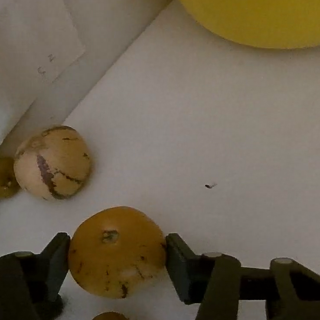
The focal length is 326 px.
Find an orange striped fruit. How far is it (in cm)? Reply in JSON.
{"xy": [116, 253], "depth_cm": 12.4}
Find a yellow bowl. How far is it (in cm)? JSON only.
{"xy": [266, 8], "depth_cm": 15.4}
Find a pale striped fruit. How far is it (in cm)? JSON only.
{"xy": [54, 163], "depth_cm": 18.5}
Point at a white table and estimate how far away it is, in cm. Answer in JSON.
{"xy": [266, 168], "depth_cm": 17.0}
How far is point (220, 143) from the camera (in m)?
0.190
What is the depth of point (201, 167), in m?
0.187
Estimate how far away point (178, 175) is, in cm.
19.0
